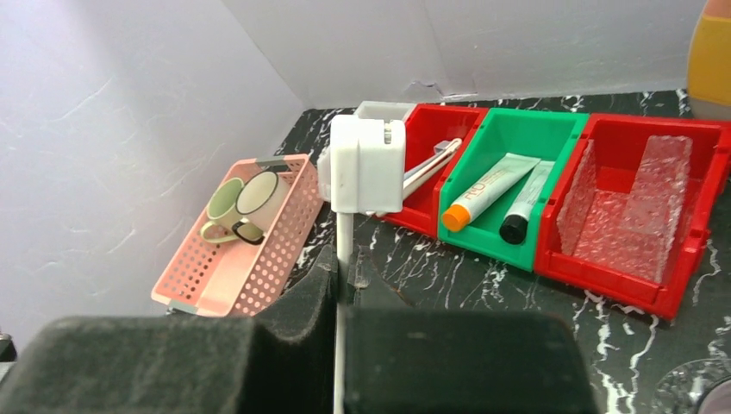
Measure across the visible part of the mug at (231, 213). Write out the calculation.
Physical size ~ 11.5 cm
Edge pixels: (231, 178), (231, 240)
Size in the image = 240 - 178 = 62 px
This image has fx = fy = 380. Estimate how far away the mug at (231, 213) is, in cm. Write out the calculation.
Distance = focal length * physical size / size in the image = 380 * 11.5 / 62 = 70.5 cm
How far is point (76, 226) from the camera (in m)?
0.59
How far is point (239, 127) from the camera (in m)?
0.79
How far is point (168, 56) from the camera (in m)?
0.67
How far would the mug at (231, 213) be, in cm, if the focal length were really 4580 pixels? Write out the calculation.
Distance = focal length * physical size / size in the image = 4580 * 11.5 / 62 = 849.5 cm
